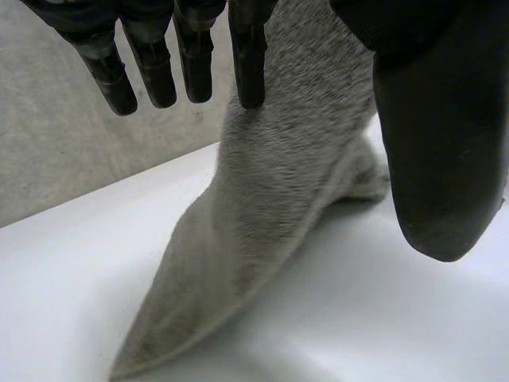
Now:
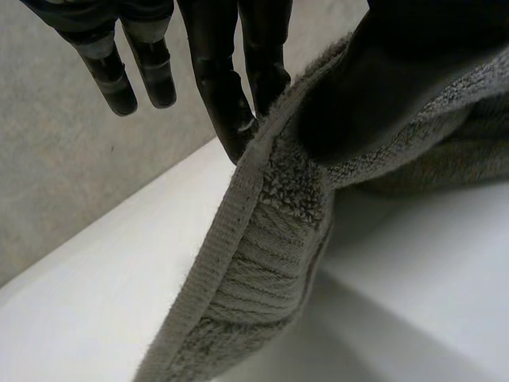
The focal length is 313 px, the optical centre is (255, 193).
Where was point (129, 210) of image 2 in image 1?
out of view
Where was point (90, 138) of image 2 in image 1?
out of view
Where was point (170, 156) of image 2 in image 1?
[53, 194]
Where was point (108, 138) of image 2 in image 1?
out of view
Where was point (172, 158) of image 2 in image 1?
[54, 197]
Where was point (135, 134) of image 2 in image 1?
[10, 160]
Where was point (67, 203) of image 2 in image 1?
out of view
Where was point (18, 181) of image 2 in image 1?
out of view
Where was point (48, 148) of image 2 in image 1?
out of view
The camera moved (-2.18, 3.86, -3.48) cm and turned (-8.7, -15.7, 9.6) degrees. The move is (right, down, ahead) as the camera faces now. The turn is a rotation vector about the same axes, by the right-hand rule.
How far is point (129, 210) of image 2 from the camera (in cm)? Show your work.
In image 1: out of view, so can't triangulate
Depth ≈ 57.7 cm
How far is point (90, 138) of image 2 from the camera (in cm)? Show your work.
In image 1: out of view, so can't triangulate
Depth ≈ 60.7 cm
